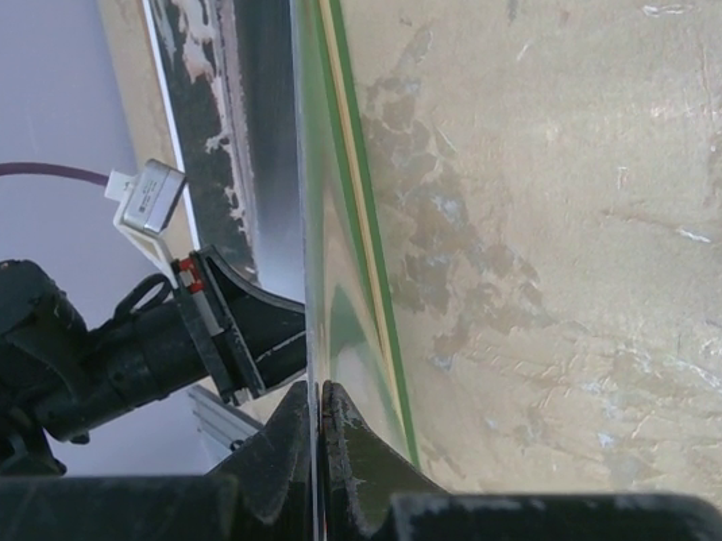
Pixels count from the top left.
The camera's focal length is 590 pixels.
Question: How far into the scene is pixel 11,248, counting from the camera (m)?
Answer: 0.704 metres

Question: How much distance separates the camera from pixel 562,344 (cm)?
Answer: 29.7 centimetres

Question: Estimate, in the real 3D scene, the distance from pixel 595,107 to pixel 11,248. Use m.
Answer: 0.701 metres

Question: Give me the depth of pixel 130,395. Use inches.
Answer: 13.5 inches

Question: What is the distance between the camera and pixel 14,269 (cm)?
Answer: 29.9 centimetres

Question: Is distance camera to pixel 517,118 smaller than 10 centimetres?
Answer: No

